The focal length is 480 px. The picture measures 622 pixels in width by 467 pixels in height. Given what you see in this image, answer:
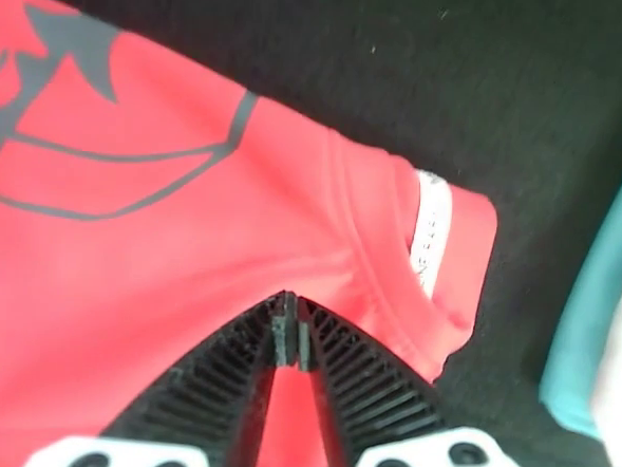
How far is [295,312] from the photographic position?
12.5 centimetres

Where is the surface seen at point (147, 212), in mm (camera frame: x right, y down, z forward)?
(-52, -7, 152)

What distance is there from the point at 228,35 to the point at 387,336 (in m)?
0.112

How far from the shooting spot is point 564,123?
0.175 meters

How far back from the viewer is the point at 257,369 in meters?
0.101

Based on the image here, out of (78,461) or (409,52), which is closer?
(78,461)

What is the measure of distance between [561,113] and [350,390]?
0.137 metres

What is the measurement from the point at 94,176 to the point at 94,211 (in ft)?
0.036

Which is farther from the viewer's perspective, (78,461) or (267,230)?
(267,230)

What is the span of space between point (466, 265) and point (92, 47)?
13.4 cm

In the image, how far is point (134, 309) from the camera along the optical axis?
0.506 ft

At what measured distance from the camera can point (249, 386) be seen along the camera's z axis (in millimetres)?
96

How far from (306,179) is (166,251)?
5.1 cm

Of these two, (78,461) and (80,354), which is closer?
(78,461)

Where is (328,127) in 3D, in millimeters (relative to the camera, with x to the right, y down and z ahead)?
(6, -37, 165)

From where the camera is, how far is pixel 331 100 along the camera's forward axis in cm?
16.5

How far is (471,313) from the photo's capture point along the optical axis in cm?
15.6

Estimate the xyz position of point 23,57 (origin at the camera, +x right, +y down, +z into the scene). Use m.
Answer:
(-0.084, -0.052, 0.141)

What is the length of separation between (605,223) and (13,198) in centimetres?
20.3

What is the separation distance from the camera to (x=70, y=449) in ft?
0.248

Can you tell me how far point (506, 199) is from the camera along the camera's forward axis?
17.6cm
